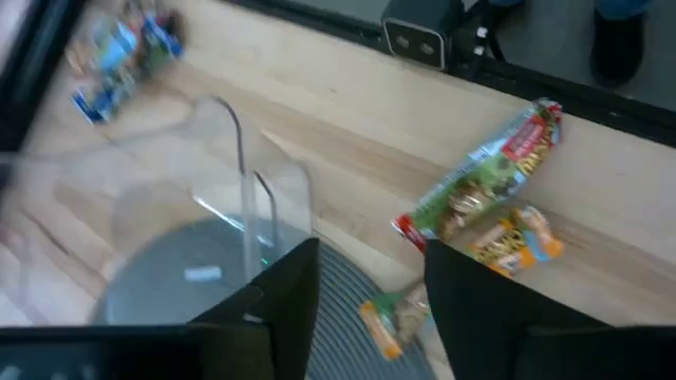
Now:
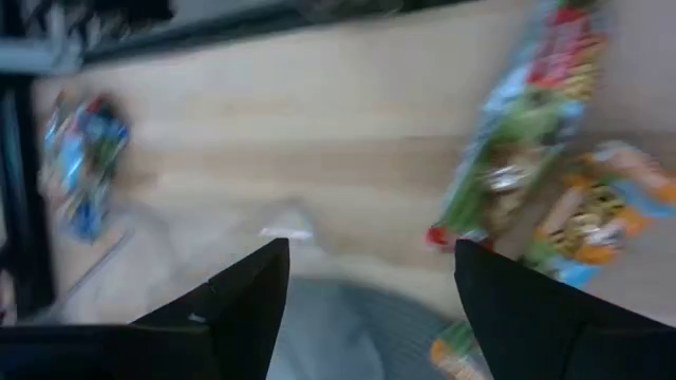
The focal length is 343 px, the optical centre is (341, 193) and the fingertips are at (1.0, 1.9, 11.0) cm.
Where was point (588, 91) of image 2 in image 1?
[530, 170]
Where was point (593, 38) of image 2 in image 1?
[545, 140]
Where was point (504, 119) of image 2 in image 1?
[479, 167]
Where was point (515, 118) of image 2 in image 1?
[485, 169]
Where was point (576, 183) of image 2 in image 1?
[503, 223]
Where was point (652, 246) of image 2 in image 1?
[530, 282]
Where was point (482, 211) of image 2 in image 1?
[440, 221]
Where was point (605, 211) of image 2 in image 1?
[512, 246]
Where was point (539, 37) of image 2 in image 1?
[518, 126]
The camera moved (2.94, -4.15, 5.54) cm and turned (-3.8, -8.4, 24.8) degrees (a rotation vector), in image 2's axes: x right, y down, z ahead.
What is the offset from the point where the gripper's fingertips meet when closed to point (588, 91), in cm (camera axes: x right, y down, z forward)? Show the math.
Match in image 1: (530, 170)
Lens distortion: small
Without the rotation = (530, 170) rotated by (3.8, 8.4, -24.8) degrees = (567, 47)
Shift in y = 47 − 91 = -44 px
Pixels from centre = 47 − 193 = -146 px
Depth = (focal length × move down − pixels from centre × move ahead) ÷ shift = (343 × (-4.15) − (-146) × 5.54) ÷ (-44) = (-1423.45 − (-808.84)) ÷ (-44) = -614.61 ÷ (-44) = 14.0 cm
Right of the camera ≈ 10.3 cm
Down from the camera ≈ -4.2 cm
From the fingertips = (right, down, depth) − fingertips = (10.3, -4.2, 14.0) − (1.0, 1.9, 11.0) = (9.3, -6.1, 3.0) cm
Is that point where the fingertips would close? no
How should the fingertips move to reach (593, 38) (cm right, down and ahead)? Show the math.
Match in image 1: (545, 140)
Lens distortion: small
Without the rotation = (545, 140) rotated by (3.8, 8.4, -24.8) degrees = (571, 8)
Shift in y = 8 − 38 = -30 px
Pixels from centre = 8 − 193 = -185 px
Depth = (focal length × move down − pixels from centre × move ahead) ÷ shift = (343 × (-4.15) − (-185) × 5.54) ÷ (-30) = (-1423.45 − (-1024.9)) ÷ (-30) = -398.55 ÷ (-30) = 13.3 cm
Right of the camera ≈ 9.9 cm
Down from the camera ≈ -6.1 cm
From the fingertips = (right, down, depth) − fingertips = (9.9, -6.1, 13.3) − (1.0, 1.9, 11.0) = (8.9, -8.0, 2.3) cm
Is that point where the fingertips would close? no
